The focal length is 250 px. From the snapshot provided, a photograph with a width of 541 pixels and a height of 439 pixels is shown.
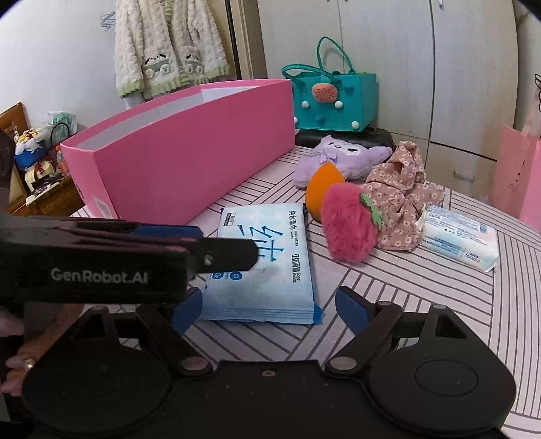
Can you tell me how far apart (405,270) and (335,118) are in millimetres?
726

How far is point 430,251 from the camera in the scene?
18.9 cm

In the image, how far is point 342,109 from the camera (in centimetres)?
72.6

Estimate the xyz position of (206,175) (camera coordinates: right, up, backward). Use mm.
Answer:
(-63, 61, -251)

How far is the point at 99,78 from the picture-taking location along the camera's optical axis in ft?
3.56

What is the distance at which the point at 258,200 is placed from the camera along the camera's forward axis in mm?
272

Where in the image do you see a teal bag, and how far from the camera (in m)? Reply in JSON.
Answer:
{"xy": [331, 101], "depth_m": 0.711}

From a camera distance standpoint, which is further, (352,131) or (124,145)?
(352,131)

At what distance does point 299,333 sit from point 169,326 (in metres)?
0.10

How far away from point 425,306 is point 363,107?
0.74 m

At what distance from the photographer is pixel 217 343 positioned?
5.88 inches

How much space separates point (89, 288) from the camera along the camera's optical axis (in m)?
0.07

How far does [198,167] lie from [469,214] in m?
0.30

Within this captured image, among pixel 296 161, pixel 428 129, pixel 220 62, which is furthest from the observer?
pixel 220 62

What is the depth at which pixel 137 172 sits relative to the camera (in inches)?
7.27

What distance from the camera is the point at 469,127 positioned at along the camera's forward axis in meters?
0.64

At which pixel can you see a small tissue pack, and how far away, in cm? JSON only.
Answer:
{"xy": [460, 239], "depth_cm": 16.8}

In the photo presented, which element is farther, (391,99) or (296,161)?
(391,99)

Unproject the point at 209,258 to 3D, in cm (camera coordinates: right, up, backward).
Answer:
(-2.8, -1.1, -11.8)
